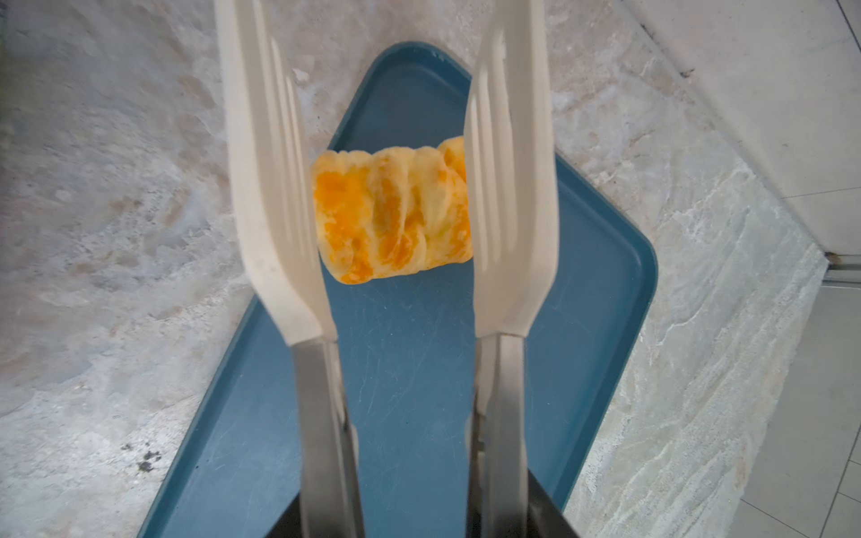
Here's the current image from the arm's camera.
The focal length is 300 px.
- the teal tray near (x=410, y=373) distance from lens (metres): 0.20
